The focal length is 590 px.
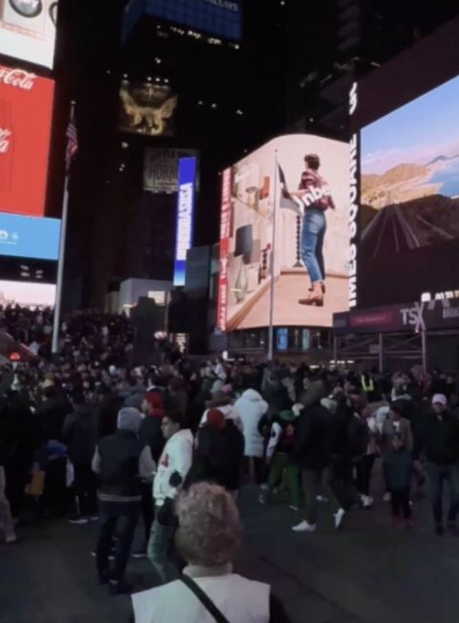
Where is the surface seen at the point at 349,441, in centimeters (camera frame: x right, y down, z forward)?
(187, 201, 888)

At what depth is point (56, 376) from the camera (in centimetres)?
1403

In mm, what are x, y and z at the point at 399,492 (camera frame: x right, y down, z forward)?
(2634, 2811, 8809)

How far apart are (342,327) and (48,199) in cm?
4746

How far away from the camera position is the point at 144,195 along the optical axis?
81.1 m

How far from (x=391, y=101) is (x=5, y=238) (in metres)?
31.0

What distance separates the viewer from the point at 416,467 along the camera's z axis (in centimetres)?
990

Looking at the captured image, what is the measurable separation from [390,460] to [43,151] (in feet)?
158

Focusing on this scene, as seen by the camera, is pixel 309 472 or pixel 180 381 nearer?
pixel 309 472

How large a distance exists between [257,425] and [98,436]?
9.42 feet

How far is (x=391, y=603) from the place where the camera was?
5677 millimetres

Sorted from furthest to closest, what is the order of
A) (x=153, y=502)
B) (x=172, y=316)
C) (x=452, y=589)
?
1. (x=172, y=316)
2. (x=153, y=502)
3. (x=452, y=589)

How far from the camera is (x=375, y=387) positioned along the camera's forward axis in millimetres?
15915

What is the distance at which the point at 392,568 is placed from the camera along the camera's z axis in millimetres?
6718

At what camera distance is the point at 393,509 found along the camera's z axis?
29.6 ft

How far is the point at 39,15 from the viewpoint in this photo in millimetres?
54718

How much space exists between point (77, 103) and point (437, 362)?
62888mm

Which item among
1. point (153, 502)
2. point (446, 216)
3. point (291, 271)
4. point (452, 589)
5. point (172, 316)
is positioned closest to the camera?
point (452, 589)

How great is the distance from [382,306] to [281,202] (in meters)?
15.1

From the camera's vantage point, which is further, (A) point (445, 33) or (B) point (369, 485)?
(A) point (445, 33)

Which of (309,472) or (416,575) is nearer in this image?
(416,575)

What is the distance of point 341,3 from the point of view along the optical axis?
3123 inches

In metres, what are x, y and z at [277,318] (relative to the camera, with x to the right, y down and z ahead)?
(4.12, 0.64, 49.87)
